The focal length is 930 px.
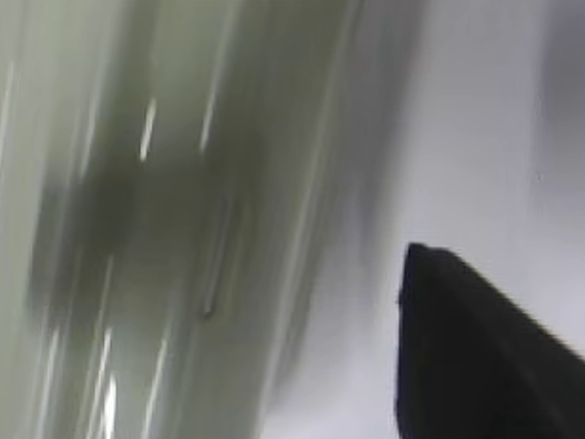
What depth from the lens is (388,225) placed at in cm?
17.2

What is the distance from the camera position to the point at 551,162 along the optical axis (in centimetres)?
15.4

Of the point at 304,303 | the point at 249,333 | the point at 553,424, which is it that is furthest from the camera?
the point at 304,303

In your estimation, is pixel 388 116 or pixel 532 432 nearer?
pixel 532 432

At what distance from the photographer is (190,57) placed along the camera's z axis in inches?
4.73

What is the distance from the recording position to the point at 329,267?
0.180 meters

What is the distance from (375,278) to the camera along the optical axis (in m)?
0.175

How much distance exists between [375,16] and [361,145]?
0.024 m

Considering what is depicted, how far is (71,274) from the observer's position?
0.135m

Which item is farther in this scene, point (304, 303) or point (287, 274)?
point (304, 303)

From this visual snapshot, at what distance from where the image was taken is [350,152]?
0.174 meters

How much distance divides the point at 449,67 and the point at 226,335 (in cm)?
6.0

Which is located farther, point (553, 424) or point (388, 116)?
point (388, 116)

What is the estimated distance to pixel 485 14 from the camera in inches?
6.11

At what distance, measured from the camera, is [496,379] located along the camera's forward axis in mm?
92

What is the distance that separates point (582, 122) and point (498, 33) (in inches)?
0.76

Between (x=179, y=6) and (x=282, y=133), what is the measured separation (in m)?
0.024

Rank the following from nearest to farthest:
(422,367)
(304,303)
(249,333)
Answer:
(422,367) → (249,333) → (304,303)

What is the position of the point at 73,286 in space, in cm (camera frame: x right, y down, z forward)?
(-3.2, 1.0, 13.5)

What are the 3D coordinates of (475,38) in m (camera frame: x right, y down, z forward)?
(0.030, -0.030, 0.157)

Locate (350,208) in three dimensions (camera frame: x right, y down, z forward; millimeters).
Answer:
(11, -2, 176)

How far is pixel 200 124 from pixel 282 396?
84mm
